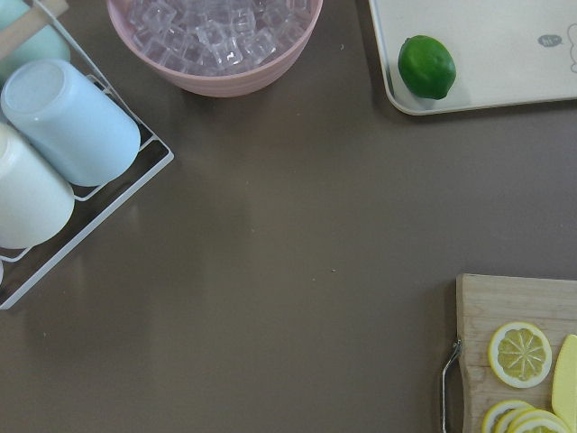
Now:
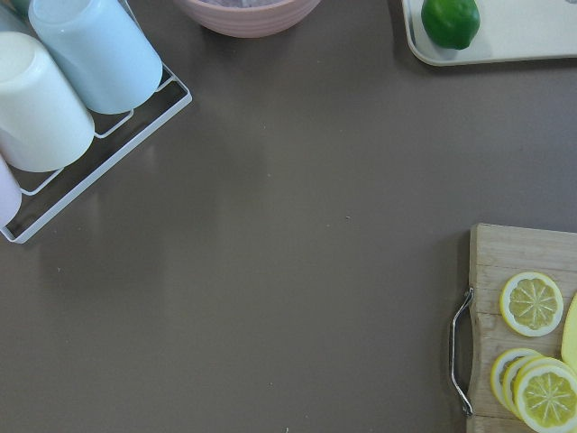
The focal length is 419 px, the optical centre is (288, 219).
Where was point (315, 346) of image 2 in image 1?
[305, 406]
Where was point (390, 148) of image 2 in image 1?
[373, 199]
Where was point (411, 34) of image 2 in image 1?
[389, 85]
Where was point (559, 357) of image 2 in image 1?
[550, 408]
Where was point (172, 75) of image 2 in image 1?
[153, 134]
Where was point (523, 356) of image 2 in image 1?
[514, 409]
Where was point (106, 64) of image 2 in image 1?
[83, 144]
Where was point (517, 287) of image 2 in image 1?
[505, 338]
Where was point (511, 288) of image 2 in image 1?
[499, 339]
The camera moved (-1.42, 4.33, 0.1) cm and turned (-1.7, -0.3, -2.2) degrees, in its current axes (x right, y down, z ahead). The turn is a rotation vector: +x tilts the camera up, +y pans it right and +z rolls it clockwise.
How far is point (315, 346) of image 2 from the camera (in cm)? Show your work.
Same point in image 1: (305, 406)
Lens distortion: small
Without the rotation = (305, 406) rotated by (1.7, 0.3, 2.2) degrees = (300, 392)
Shift in y = 392 - 346 = 46 px
Pixels from centre = 392 - 219 = 173 px
Depth = (focal length * move down - pixels from centre * move ahead) / shift = (419 * 4.33 - 173 * 0.1) / 46 = (1814.27 - 17.3) / 46 = 1796.97 / 46 = 39.1 cm
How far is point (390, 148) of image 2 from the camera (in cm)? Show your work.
Same point in image 1: (373, 199)
Lens distortion: small
Without the rotation = (373, 199) rotated by (1.7, 0.3, 2.2) degrees = (376, 190)
Shift in y = 190 - 148 = 42 px
Pixels from centre = 190 - 219 = -29 px
Depth = (focal length * move down - pixels from centre * move ahead) / shift = (419 * 4.33 - (-29) * 0.1) / 42 = (1814.27 - (-2.9)) / 42 = 1817.17 / 42 = 43.3 cm
